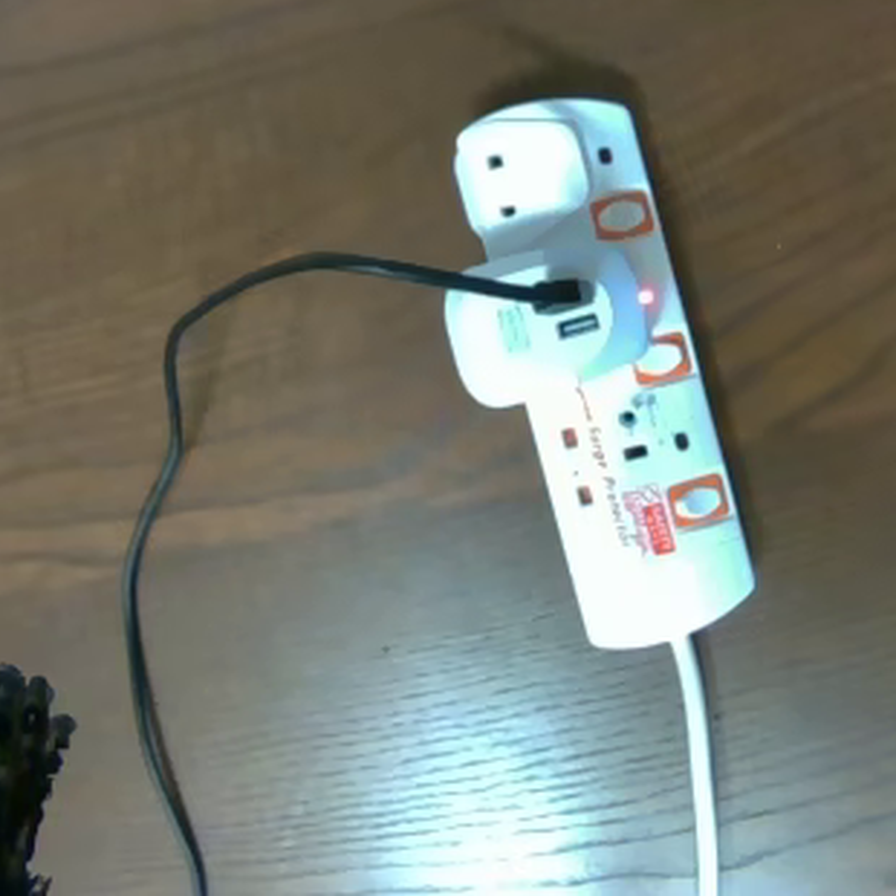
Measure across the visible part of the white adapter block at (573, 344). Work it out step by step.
Real size ≈ 20.7 cm
Edge pixels: (509, 108), (655, 644)
Size in pixels = √((655 − 509)² + (644 − 108)²) = 556 px
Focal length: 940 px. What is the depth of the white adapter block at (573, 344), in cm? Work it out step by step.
Distance = focal length × real size ÷ size in pixels = 940 × 20.7 ÷ 556 = 35.0 cm
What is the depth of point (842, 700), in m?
0.361
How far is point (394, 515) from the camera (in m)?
0.394
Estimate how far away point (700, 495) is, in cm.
34.6
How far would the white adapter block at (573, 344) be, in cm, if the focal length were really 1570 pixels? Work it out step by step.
Distance = focal length × real size ÷ size in pixels = 1570 × 20.7 ÷ 556 = 58.5 cm
